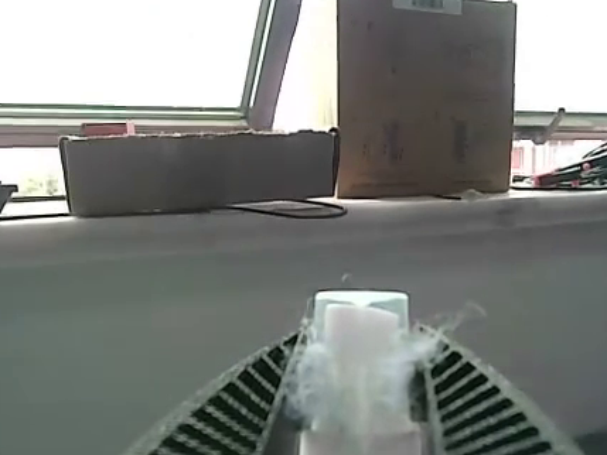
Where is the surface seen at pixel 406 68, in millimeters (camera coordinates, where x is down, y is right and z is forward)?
(-149, 97, 596)

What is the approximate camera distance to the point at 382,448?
0.387 ft

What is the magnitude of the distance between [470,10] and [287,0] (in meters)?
0.414

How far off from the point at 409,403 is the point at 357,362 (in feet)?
0.041

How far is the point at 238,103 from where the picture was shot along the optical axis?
1099 mm

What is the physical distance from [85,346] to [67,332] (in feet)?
0.053

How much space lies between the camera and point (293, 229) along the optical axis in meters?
0.495

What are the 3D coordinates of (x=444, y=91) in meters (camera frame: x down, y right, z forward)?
(-0.132, 0.137, 0.613)

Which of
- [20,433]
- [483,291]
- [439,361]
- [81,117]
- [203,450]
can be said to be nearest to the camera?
[203,450]

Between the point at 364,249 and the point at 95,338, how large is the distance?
22.0cm

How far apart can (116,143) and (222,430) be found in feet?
1.208

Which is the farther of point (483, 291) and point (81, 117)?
point (81, 117)

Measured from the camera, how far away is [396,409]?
0.118 meters

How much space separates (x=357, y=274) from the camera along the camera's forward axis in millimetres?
539

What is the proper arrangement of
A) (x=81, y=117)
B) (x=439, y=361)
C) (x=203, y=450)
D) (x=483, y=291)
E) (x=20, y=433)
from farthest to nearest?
(x=81, y=117), (x=483, y=291), (x=20, y=433), (x=439, y=361), (x=203, y=450)

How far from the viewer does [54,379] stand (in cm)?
45.0

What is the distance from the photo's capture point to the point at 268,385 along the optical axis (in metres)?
0.117

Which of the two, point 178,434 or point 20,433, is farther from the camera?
point 20,433

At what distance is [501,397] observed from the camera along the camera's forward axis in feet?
0.339

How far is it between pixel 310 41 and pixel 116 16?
1.258ft

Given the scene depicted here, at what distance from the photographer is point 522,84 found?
137.5 cm

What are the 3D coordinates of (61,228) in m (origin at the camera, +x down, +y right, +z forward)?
(0.001, -0.156, 0.428)

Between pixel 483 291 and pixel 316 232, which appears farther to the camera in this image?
pixel 483 291
